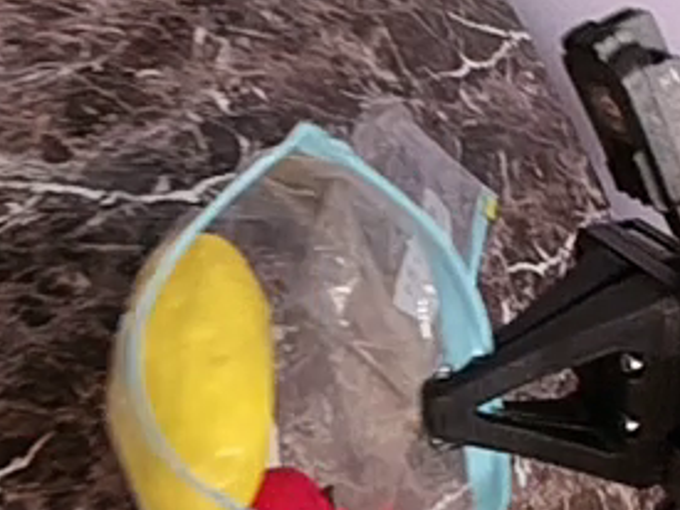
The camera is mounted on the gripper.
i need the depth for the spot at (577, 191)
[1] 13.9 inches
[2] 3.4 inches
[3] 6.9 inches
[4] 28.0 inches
4
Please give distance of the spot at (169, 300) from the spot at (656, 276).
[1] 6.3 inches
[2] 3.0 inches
1
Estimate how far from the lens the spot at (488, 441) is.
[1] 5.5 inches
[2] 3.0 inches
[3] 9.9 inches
3
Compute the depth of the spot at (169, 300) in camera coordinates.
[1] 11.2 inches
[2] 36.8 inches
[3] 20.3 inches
1
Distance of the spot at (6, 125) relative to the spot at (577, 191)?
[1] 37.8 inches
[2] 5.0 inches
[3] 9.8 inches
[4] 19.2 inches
4
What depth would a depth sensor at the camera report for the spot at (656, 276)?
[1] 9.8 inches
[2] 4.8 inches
1
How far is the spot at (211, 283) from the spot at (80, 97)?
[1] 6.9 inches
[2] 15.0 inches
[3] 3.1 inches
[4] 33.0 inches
1
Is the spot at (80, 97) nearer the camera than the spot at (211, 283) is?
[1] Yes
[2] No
2
